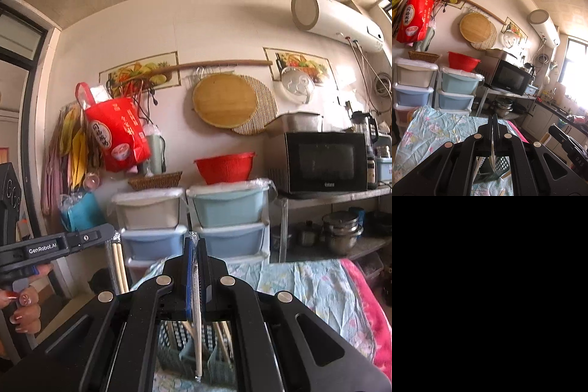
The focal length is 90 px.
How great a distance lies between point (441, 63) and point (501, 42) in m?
0.796

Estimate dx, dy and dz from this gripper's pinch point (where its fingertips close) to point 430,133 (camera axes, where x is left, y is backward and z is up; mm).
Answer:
(306, -252, -153)

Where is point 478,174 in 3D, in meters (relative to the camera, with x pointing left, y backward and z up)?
(0.036, -0.212, -0.235)

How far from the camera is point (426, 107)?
51.7 cm

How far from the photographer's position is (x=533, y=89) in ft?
4.756

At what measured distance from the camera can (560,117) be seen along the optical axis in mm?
1181

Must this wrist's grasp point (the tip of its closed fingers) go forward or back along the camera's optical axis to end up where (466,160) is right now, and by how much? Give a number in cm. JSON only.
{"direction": "back", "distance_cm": 8.1}

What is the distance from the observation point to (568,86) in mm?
1581

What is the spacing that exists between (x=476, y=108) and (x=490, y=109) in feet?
0.728

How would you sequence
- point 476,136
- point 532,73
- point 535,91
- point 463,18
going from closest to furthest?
1. point 476,136
2. point 463,18
3. point 532,73
4. point 535,91

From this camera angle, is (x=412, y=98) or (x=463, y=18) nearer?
(x=412, y=98)

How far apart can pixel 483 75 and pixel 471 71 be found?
0.159 m

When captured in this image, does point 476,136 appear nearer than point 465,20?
Yes

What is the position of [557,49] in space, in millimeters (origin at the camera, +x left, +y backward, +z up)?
(-1634, -1594, 1159)

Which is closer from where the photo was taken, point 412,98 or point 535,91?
point 412,98

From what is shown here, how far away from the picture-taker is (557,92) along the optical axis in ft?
5.480

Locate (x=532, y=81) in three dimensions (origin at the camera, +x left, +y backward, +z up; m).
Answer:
(-0.697, -1.395, 0.276)

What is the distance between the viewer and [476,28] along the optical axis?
0.765m

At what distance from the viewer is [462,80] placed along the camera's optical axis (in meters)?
0.632

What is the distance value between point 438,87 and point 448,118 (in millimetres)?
249

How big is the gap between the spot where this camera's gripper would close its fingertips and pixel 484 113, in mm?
996

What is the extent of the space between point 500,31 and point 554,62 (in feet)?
4.742

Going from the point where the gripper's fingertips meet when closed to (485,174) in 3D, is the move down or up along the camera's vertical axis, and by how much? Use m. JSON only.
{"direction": "down", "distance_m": 0.215}

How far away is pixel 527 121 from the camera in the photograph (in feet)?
5.424

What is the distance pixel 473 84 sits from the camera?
72.4cm

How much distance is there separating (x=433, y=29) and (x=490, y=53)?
2.080ft

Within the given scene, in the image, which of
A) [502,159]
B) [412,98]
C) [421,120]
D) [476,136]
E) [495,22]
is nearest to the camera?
[476,136]
